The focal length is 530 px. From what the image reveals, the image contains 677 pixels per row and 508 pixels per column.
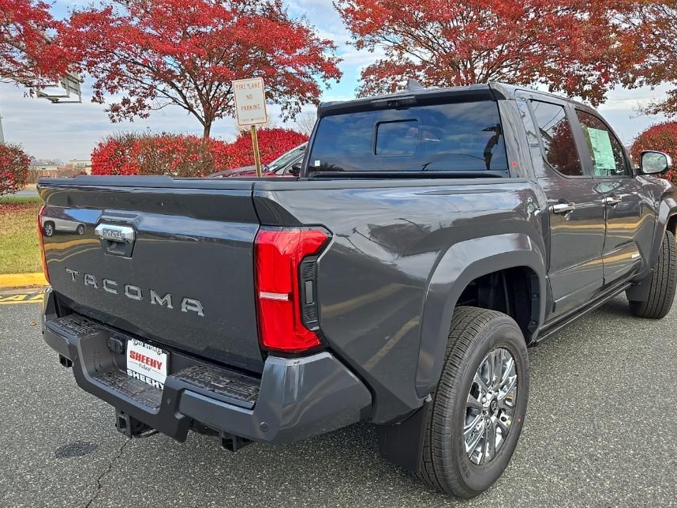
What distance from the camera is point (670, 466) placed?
245 centimetres

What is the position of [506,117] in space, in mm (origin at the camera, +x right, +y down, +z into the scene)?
(883, -718, 2782)

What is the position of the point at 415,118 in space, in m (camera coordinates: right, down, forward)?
(0.45, -0.79, 3.08)

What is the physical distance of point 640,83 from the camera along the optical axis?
1418 centimetres

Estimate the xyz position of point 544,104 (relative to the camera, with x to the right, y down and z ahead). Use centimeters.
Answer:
(122, -88, 312)

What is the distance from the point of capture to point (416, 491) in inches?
91.5

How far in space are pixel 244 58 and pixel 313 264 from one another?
1365cm

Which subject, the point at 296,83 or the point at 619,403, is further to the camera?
the point at 296,83

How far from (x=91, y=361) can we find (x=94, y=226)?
0.59 m

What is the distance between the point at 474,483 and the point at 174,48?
12801 mm

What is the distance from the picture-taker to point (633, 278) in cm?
411

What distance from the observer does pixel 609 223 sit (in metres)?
3.45

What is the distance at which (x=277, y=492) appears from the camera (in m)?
2.35

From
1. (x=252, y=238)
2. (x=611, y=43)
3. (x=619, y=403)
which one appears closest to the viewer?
(x=252, y=238)

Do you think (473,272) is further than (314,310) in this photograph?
Yes

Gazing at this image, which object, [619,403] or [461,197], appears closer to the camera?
[461,197]

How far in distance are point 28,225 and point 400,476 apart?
9888 millimetres

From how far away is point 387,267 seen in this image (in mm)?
1806

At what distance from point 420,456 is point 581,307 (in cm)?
186

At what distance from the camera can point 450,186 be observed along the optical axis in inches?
85.4

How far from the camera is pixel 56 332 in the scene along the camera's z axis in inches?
96.1

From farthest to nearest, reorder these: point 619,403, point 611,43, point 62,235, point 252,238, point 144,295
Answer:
point 611,43 > point 619,403 > point 62,235 > point 144,295 > point 252,238

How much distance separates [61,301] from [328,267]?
1681 millimetres
